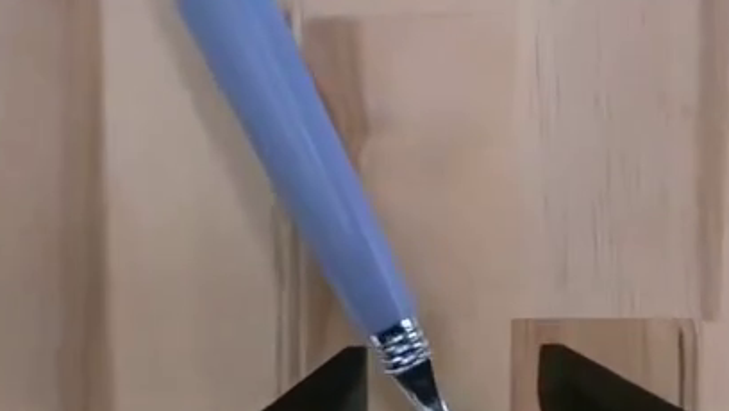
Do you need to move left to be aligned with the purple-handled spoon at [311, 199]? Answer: yes
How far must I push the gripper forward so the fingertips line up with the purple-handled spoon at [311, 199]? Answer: About 12 millimeters along the axis.
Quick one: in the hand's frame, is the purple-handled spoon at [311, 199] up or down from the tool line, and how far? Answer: It's 30 millimeters up.
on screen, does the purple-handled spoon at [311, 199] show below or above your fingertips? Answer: The purple-handled spoon at [311, 199] appears above the fingertips in the photo.
